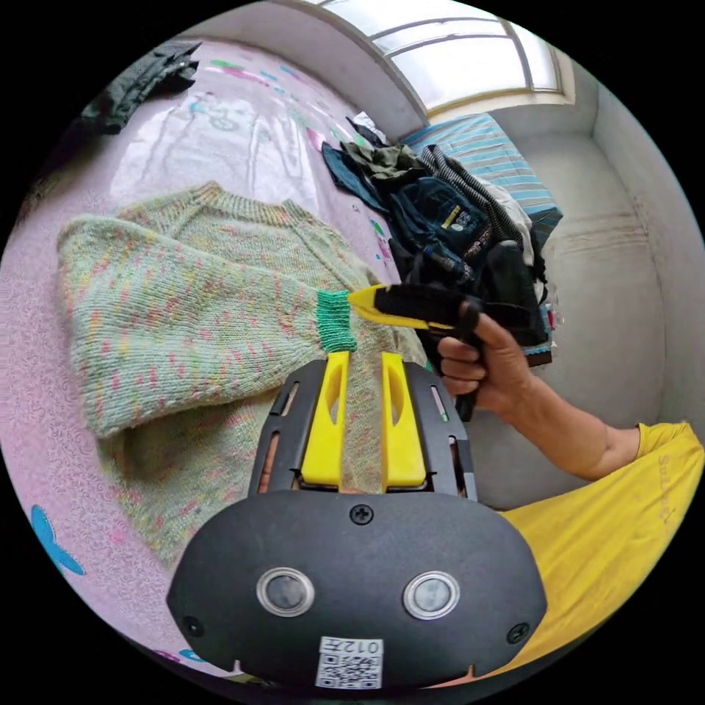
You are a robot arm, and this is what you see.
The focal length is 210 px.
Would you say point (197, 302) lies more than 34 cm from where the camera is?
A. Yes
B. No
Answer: B
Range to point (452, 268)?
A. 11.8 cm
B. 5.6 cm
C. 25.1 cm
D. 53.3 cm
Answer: D
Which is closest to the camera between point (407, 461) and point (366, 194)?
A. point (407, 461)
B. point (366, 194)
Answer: A
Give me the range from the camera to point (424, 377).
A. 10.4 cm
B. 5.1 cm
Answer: A
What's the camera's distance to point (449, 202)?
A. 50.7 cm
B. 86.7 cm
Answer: A
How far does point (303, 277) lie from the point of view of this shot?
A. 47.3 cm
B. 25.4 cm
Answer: B
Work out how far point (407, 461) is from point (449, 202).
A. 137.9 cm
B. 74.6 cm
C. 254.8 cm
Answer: B
